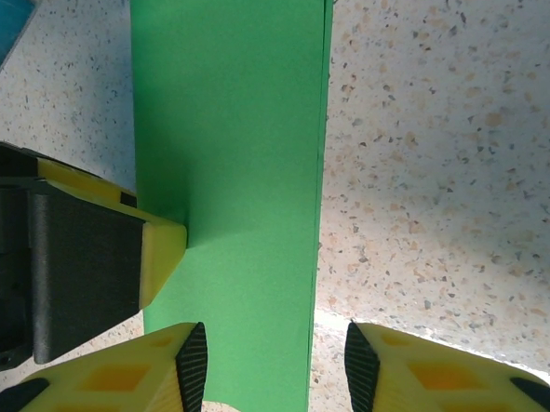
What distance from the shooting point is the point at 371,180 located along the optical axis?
131 mm

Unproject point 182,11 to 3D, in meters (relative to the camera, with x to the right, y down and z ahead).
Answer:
(-0.041, -0.087, 0.161)

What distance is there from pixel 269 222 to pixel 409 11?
92mm

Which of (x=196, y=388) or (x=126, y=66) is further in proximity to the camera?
(x=126, y=66)

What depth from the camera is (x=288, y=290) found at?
157 millimetres

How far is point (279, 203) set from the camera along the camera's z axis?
0.501ft

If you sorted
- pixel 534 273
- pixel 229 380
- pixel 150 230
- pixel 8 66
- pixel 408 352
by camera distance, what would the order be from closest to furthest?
pixel 408 352, pixel 534 273, pixel 150 230, pixel 229 380, pixel 8 66

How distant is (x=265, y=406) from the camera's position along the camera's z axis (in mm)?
173

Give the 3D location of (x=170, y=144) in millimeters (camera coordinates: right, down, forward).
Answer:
(-50, -30, 174)

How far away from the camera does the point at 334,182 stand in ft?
0.455

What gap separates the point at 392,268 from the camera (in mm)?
131

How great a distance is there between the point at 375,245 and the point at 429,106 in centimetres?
5.1

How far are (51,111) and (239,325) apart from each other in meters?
0.195

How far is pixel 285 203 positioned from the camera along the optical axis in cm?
15.1

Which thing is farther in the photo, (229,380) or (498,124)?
(229,380)

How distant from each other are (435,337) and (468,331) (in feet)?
0.036

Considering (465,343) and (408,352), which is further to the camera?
(465,343)

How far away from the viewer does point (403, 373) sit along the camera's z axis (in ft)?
0.212

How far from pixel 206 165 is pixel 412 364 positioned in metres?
0.124

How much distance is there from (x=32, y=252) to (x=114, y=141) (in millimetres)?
112

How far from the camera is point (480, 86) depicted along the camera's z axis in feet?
0.358

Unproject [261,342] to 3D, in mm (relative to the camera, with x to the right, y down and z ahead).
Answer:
(-7, 63, 168)

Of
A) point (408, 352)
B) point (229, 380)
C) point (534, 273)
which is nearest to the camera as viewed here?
point (408, 352)
